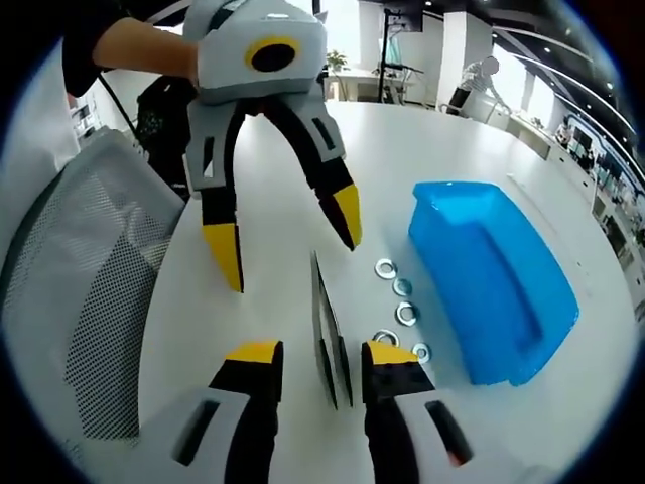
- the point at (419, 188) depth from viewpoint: 0.155 meters
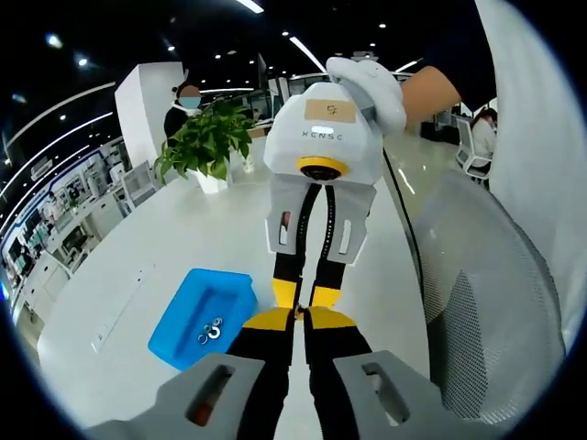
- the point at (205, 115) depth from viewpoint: 0.561 meters
